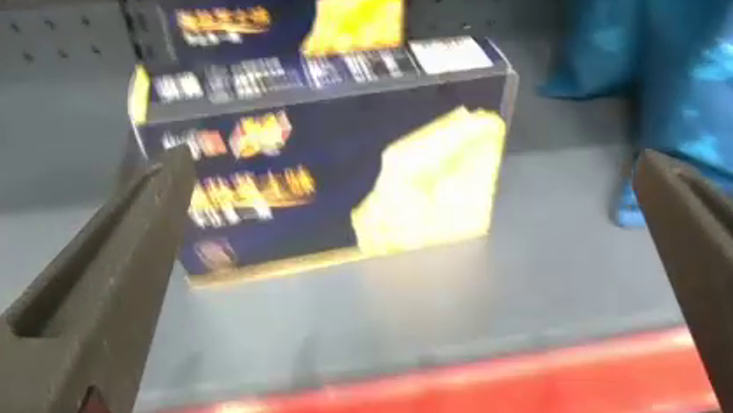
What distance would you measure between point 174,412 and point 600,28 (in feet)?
1.100

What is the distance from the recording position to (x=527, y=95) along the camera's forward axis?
40.8 centimetres

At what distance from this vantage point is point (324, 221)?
27.8 cm

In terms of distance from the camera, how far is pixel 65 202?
1.100 feet

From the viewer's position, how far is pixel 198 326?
0.273 m

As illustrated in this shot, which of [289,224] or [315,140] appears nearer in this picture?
[315,140]

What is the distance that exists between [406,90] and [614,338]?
151 millimetres

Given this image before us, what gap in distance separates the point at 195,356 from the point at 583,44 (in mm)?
310

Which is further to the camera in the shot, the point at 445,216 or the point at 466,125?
the point at 445,216

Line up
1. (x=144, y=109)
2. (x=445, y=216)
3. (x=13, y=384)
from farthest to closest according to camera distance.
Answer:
(x=445, y=216) > (x=144, y=109) > (x=13, y=384)

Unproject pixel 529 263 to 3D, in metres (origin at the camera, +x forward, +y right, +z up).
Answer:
(0.296, 0.084, -0.029)

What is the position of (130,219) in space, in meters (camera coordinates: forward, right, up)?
(0.100, -0.041, -0.002)

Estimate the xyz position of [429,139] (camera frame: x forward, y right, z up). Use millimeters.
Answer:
(258, 28, 31)

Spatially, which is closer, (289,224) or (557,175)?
(289,224)

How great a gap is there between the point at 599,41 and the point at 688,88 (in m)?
0.095

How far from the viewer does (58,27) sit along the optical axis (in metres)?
0.408

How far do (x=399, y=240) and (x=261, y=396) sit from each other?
0.101 m

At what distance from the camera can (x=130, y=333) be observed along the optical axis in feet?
0.303

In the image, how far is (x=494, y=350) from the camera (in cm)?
26.3

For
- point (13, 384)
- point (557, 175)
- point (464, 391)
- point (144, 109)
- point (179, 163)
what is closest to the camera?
point (13, 384)

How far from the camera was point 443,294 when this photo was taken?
0.283m

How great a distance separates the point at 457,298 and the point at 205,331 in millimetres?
121

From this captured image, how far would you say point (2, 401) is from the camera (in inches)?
2.66
